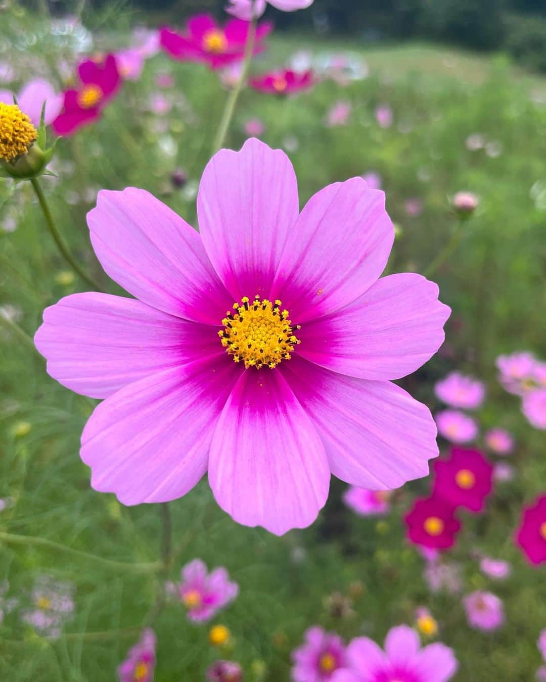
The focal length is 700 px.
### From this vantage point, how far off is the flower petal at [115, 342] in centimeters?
About 13.5 centimetres

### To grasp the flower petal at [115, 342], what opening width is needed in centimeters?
About 1.8 centimetres

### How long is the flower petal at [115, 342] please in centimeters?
About 3.5 centimetres

